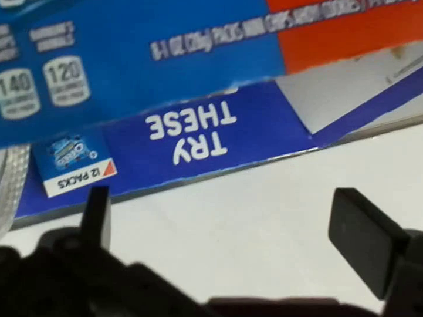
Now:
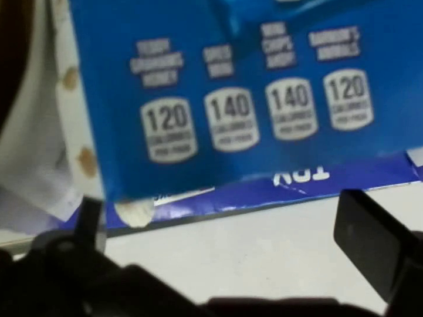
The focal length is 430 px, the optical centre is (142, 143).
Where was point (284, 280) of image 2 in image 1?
[228, 245]
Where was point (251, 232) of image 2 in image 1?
[195, 204]
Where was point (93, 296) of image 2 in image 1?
on the gripper
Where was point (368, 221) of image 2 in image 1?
on the gripper
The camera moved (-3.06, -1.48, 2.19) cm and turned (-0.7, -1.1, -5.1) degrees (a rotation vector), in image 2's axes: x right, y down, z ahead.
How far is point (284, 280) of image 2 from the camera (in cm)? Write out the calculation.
Match in image 1: (228, 245)
Lens distortion: small
Without the rotation = (228, 245) rotated by (0.7, 1.1, 5.1) degrees = (227, 247)
Parallax in x = 227 - 284 = -57 px
Pixels from centre = 227 - 142 = 85 px
Depth = (focal length * move right - pixels from centre * move ahead) / parallax = (430 * (-3.06) - 85 * 2.19) / (-57) = (-1315.8 - 186.15) / (-57) = -1501.95 / (-57) = 26.4 cm
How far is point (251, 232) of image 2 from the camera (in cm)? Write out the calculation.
Match in image 1: (195, 204)
Lens distortion: small
Without the rotation = (195, 204) rotated by (0.7, 1.1, 5.1) degrees = (198, 204)
Parallax in x = 198 - 251 = -53 px
Pixels from centre = 198 - 142 = 56 px
Depth = (focal length * move right - pixels from centre * move ahead) / parallax = (430 * (-3.06) - 56 * 2.19) / (-53) = (-1315.8 - 122.64) / (-53) = -1438.44 / (-53) = 27.1 cm
